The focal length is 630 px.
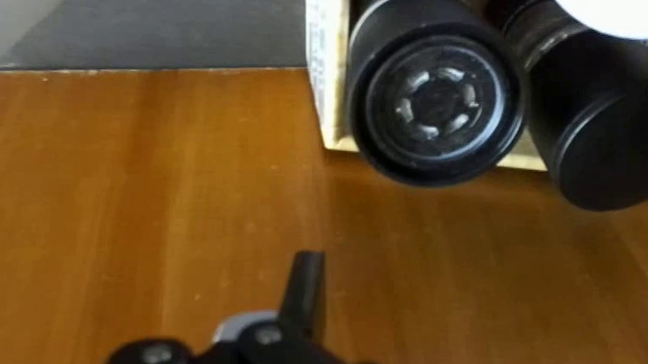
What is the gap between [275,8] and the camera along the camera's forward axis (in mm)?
341

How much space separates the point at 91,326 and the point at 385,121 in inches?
4.81

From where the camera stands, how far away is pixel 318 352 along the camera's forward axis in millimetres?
107

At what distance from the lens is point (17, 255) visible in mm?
245

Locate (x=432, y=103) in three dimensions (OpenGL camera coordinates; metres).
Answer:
(0.037, 0.027, -0.213)

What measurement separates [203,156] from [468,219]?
0.125 m

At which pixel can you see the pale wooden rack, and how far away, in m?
(339, 32), 0.260 m

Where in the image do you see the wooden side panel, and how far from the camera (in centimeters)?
(132, 263), 24.4 centimeters

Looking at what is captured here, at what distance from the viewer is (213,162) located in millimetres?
294

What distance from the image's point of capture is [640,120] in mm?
209

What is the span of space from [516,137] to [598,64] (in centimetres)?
4.1

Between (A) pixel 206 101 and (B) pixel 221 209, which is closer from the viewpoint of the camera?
(B) pixel 221 209

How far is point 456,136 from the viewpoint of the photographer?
21.6 cm

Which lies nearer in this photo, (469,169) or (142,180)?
(469,169)

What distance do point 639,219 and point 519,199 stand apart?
0.179 ft

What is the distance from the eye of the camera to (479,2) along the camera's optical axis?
30.8 centimetres

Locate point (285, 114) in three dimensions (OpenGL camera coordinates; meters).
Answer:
(-0.019, 0.034, -0.328)

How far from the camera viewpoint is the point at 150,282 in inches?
9.31
